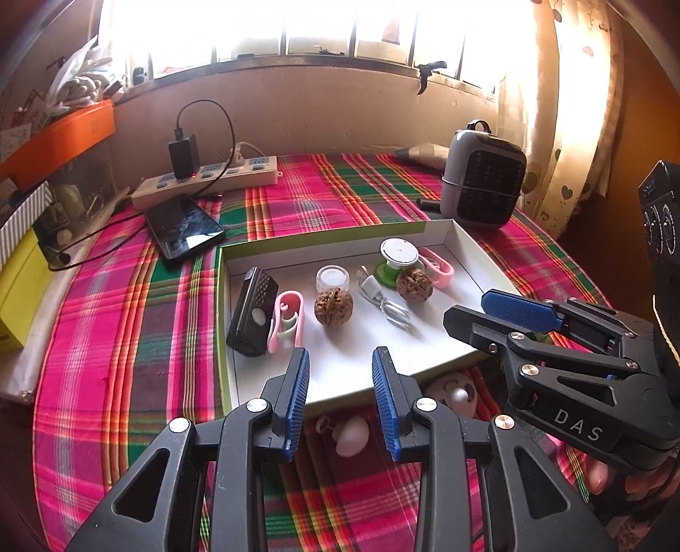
- Drawing a vertical divider line midway between the phone at pixel (182, 229) and the pink clip at pixel (289, 307), which side of it is the phone at pixel (182, 229) on, left or right?
a. left
b. right
- a. left
- If a tape measure were stretched from the phone at pixel (182, 229) to the pink clip at pixel (289, 307), which way would it unroll in the image, left or right?
a. right
b. left
- a. right
